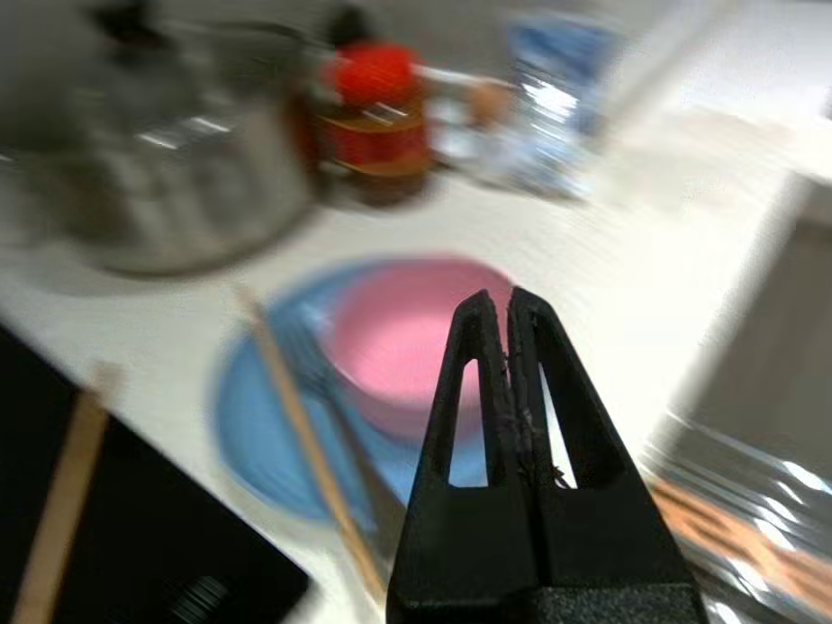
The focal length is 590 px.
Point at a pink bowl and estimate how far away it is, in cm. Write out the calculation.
Pixel: (396, 312)
Edges: (353, 403), (475, 262)
Size in the image = √((475 - 353)² + (403 - 262)²) = 186 px
Real size ≈ 10.5 cm
Depth = focal length · real size / size in the image = 590 · 10.5 / 186 = 33.3 cm
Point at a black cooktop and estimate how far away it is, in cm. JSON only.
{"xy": [176, 573], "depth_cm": 28.9}
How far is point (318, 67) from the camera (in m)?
0.438
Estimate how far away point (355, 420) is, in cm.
32.7
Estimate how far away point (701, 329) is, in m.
0.370
